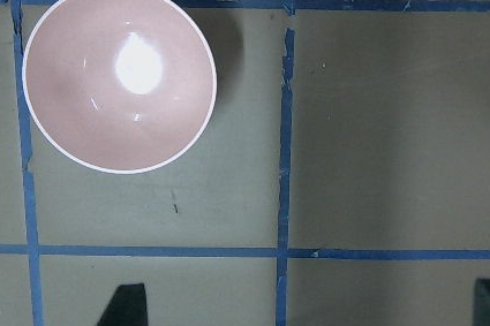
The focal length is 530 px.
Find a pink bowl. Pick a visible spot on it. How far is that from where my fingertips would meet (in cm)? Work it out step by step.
Where the fingertips would meet: at (306, 295), depth ≈ 16.0 cm
Pink bowl: at (119, 68), depth ≈ 47.5 cm
Forward = object depth − fingertip depth = 47.5 − 16.0 = 31.5 cm
Right of the fingertips ≈ -14.3 cm
Down from the fingertips ≈ -8.8 cm
Straight-line distance = √(forward² + right² + down²) = √(31.5² + (-14.3)² + (-8.8)²) = 35.7 cm
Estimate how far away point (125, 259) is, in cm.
51.8
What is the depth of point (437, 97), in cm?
48.7
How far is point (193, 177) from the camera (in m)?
0.502
